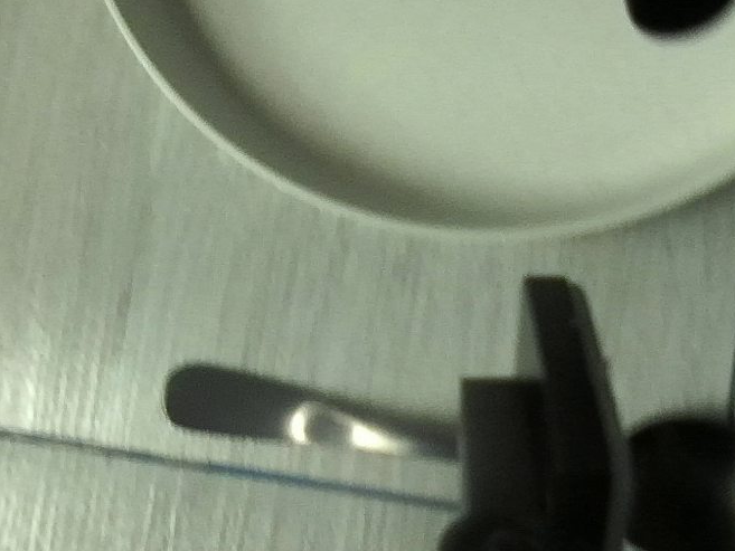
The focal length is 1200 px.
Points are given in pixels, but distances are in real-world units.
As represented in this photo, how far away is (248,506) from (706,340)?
14.0 cm

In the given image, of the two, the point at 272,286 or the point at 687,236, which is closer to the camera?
the point at 687,236

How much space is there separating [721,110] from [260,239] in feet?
0.45

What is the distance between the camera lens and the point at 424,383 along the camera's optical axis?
0.35 m

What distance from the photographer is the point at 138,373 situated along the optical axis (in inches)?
14.29

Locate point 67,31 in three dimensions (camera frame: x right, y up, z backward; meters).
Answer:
(-0.090, 0.074, -0.374)

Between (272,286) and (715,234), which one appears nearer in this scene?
(715,234)

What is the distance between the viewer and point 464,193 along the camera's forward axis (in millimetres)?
344

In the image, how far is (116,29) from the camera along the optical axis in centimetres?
37.2

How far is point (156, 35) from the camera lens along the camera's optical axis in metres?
0.35

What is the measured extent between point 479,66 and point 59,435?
0.544ft

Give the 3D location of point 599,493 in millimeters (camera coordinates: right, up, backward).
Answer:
(22, -20, -111)

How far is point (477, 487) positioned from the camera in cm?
12.4

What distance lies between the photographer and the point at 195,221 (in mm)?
363

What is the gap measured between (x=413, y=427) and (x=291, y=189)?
0.08 metres

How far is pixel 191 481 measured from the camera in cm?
35.8

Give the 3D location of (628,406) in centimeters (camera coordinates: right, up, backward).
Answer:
(7.4, -3.7, -33.6)

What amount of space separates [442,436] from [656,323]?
2.71 inches

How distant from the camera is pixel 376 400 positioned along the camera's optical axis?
34.9 cm

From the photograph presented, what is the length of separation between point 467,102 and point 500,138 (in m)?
0.01
